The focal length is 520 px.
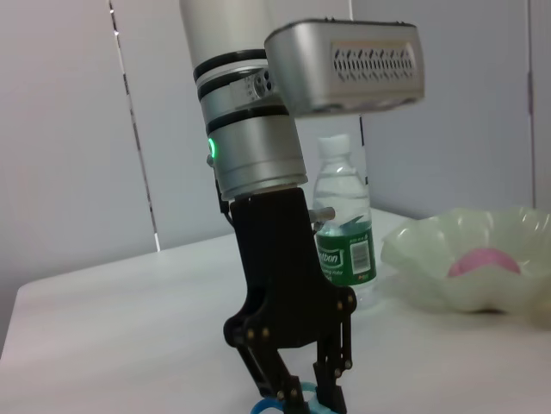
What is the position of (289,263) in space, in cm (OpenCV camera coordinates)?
(0.5, 3.1, 28.9)

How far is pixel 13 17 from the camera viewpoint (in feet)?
2.455

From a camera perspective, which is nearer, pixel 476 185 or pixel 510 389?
pixel 510 389

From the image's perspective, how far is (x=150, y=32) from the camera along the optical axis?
81.8cm

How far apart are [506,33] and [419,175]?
0.897 ft

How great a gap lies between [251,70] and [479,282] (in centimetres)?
29.1

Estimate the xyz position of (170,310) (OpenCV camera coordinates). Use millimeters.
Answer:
(-130, 119, 610)

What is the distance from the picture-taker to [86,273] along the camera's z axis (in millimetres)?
802

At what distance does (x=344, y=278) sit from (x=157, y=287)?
284 mm

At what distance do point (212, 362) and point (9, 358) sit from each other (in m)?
0.227

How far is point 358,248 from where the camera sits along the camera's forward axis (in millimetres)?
523

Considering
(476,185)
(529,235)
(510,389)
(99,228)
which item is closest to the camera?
(510,389)

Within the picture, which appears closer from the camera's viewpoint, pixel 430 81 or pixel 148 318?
pixel 148 318

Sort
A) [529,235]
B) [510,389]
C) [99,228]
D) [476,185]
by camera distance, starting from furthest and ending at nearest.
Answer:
[99,228] > [476,185] > [529,235] > [510,389]

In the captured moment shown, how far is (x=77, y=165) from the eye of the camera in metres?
0.818

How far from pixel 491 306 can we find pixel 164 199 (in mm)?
563

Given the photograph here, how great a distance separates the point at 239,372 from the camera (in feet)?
1.481

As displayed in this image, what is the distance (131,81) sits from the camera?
0.823 m

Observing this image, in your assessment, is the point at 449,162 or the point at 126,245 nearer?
the point at 449,162

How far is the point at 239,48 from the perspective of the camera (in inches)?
11.03

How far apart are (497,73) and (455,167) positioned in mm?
153

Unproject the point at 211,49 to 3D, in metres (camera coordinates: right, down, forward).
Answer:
(-0.038, -0.085, 0.282)

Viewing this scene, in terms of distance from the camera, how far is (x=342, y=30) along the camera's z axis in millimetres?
239
